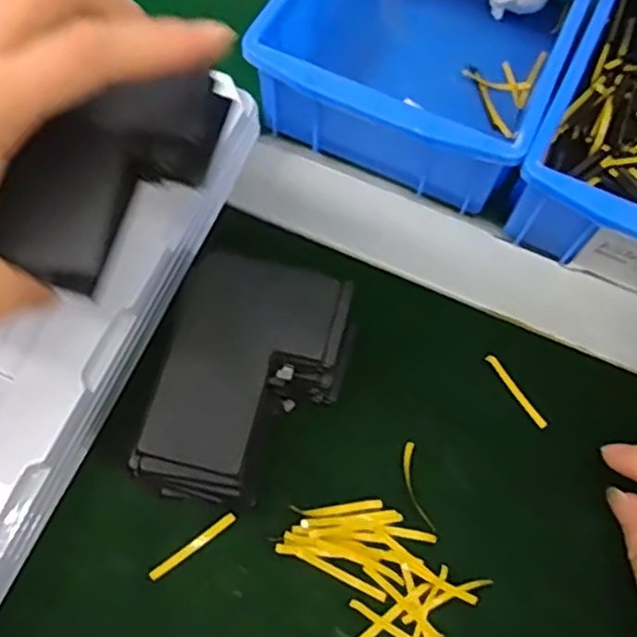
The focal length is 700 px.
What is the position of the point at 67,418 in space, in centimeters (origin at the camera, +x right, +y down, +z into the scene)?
(-9.9, 3.9, 27.5)

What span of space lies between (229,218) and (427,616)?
7.92 inches

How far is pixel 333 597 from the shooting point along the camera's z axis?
280 millimetres

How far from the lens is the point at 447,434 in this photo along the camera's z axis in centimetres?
30.9

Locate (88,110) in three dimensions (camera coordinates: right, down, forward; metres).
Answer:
(-0.081, -0.073, 0.245)

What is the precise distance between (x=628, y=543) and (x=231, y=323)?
17.8cm

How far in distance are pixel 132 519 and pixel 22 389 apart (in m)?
0.069

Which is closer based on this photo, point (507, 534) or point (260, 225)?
point (507, 534)

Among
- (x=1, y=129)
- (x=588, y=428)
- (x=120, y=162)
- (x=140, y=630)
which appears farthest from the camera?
(x=588, y=428)

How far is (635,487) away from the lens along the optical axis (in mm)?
283

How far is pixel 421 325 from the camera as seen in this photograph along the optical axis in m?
0.322

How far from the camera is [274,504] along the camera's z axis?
0.292 metres

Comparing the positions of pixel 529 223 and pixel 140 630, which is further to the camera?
pixel 529 223

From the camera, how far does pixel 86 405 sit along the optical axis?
28.5cm

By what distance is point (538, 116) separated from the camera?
30.4 centimetres

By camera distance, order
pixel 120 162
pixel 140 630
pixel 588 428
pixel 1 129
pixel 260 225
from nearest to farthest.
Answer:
pixel 1 129
pixel 120 162
pixel 140 630
pixel 588 428
pixel 260 225

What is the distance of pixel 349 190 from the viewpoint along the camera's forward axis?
1.180 feet

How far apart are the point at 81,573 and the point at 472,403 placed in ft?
0.588

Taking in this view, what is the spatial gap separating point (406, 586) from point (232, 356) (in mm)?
116

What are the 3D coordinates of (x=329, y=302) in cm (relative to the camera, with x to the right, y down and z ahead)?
(0.4, -0.7, 29.2)

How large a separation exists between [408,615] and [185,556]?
0.092m

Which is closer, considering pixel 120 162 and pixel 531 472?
pixel 120 162

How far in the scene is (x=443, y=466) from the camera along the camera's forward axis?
11.92 inches
